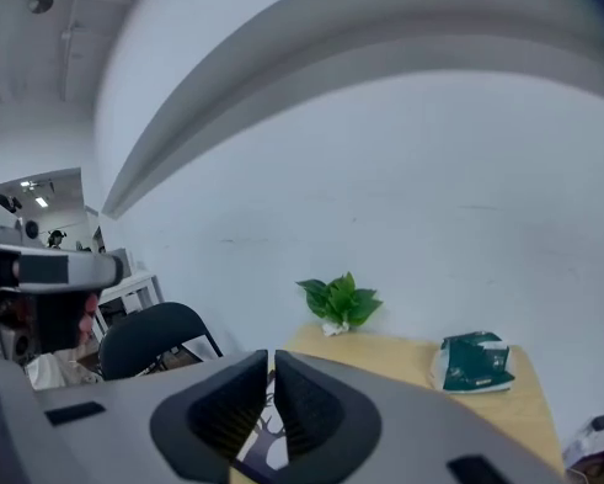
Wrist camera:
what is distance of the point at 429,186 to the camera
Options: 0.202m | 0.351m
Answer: 0.351m
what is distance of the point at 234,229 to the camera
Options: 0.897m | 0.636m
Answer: 0.636m
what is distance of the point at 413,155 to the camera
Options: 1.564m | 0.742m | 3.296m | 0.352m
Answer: 0.352m
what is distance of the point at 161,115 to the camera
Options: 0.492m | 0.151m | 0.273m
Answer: 0.492m
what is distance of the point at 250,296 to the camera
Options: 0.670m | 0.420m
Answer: 0.670m
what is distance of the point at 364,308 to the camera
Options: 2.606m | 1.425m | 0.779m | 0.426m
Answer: 0.426m
